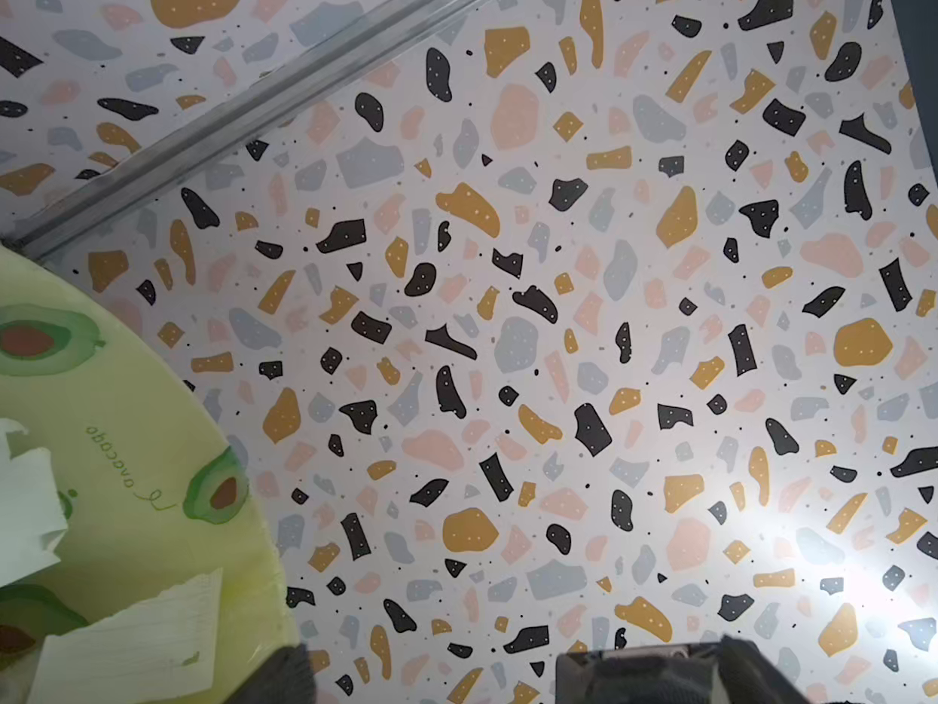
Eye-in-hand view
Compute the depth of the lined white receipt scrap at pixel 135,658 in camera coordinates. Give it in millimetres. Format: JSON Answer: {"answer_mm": 229}
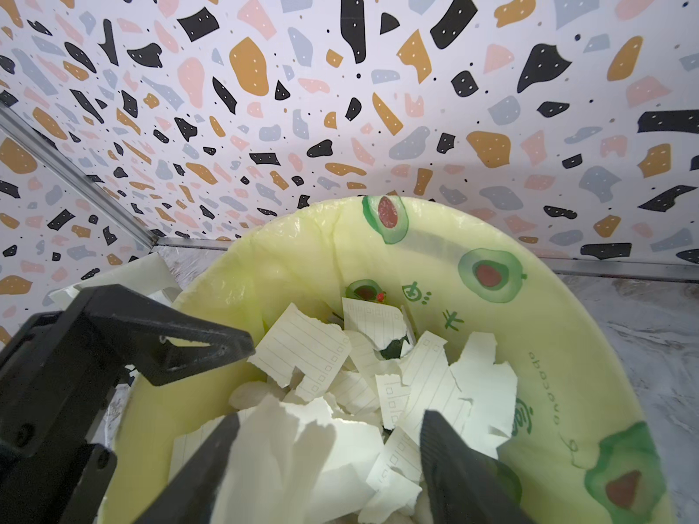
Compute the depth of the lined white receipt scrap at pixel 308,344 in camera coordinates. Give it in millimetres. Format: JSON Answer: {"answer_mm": 256}
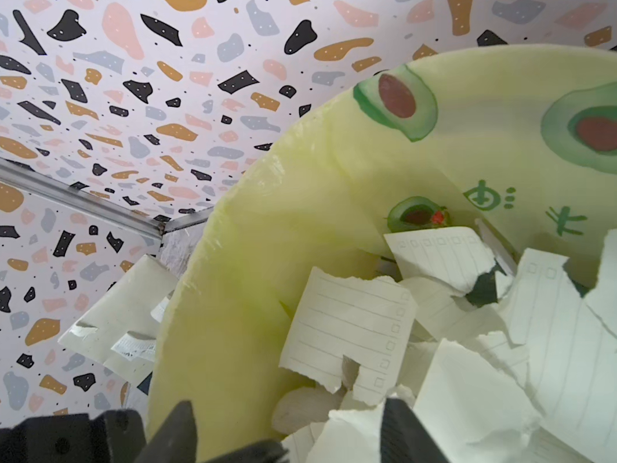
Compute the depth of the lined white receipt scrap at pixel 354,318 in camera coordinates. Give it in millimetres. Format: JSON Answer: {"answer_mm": 236}
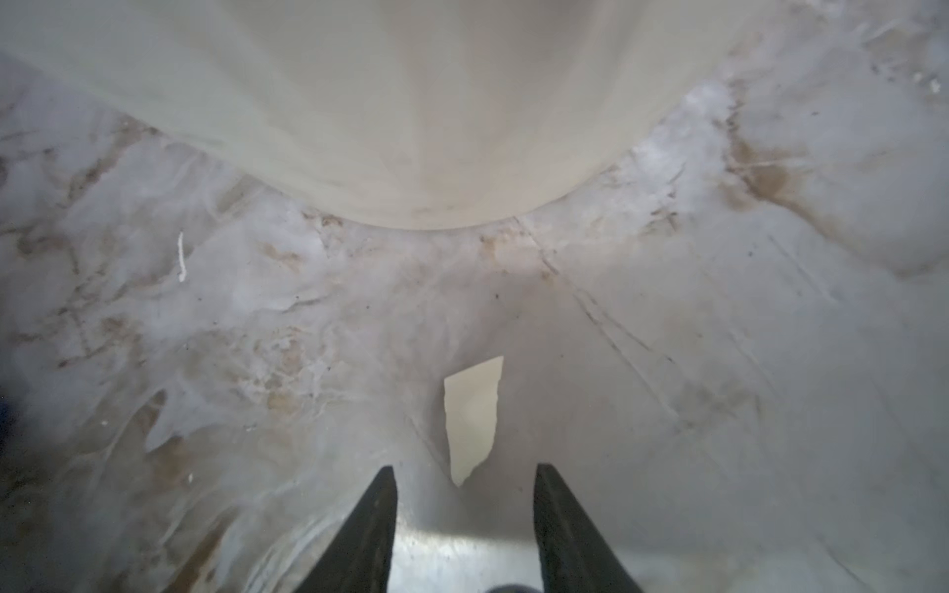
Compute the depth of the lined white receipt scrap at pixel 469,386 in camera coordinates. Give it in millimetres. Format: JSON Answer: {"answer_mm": 116}
